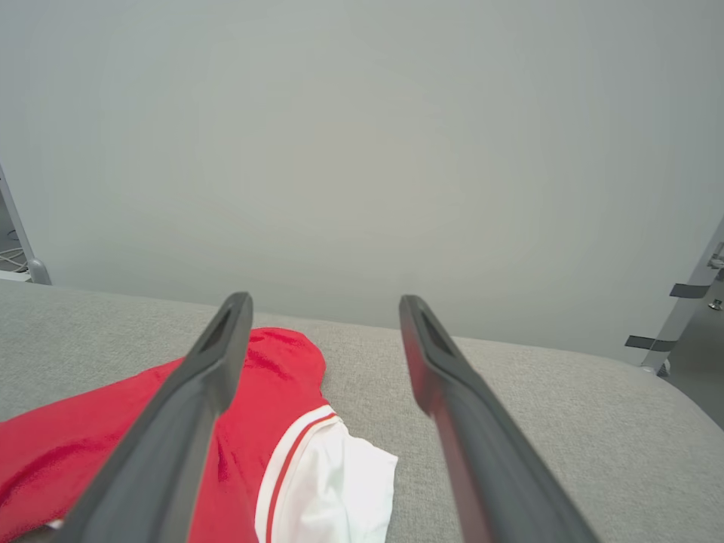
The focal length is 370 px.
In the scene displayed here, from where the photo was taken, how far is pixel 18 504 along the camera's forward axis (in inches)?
7.08

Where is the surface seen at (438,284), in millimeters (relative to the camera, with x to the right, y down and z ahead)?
(117, 20, 593)

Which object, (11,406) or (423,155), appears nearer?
(11,406)

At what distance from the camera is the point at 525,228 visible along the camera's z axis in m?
0.534

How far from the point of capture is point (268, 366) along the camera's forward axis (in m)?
0.302

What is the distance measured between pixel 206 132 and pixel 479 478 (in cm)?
58.8

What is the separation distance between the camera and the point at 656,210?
0.500 m

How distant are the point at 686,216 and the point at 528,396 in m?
0.339

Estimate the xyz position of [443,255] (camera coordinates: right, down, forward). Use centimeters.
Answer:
(11.9, -2.4, 57.0)

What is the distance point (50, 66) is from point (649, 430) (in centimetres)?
89.5

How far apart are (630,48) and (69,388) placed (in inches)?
25.93

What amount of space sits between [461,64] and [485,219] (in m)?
0.200

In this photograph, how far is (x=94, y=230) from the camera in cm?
65.8

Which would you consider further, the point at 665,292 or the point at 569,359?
the point at 665,292

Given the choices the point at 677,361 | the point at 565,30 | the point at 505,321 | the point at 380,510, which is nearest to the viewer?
the point at 380,510

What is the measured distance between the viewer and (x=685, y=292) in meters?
0.545

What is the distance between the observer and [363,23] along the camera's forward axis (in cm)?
44.4

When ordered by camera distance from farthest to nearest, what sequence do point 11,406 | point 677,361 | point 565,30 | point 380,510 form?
point 677,361 → point 565,30 → point 11,406 → point 380,510

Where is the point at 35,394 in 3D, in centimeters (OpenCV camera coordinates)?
(-27.6, 10.5, 27.6)

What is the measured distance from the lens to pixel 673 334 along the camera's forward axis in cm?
57.9

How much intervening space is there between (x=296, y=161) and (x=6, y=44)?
525 millimetres

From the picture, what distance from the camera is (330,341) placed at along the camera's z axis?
1.330ft

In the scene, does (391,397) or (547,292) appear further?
(547,292)
